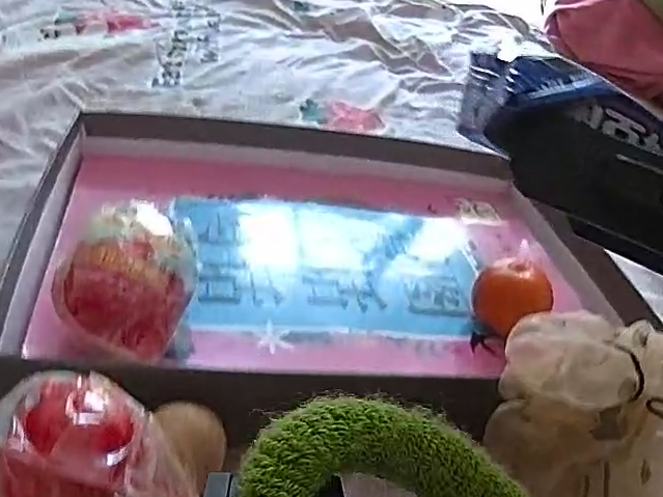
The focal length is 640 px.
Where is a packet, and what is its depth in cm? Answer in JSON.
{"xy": [560, 100], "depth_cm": 11.9}
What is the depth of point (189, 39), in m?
0.563
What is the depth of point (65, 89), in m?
0.439
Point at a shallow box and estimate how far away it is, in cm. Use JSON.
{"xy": [42, 240], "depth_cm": 28.5}
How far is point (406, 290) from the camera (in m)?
0.321
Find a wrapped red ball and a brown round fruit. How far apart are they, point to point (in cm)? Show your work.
Wrapped red ball: pixel (125, 281), depth ~ 22.4 cm
Brown round fruit: pixel (192, 432), depth ~ 19.9 cm
Offset across the image ~ 5.7 cm
Depth offset = 22.4 - 19.9 = 2.5 cm
Distance = sqrt(offset across the image**2 + depth offset**2) = sqrt(5.7**2 + 2.5**2) = 6.2 cm
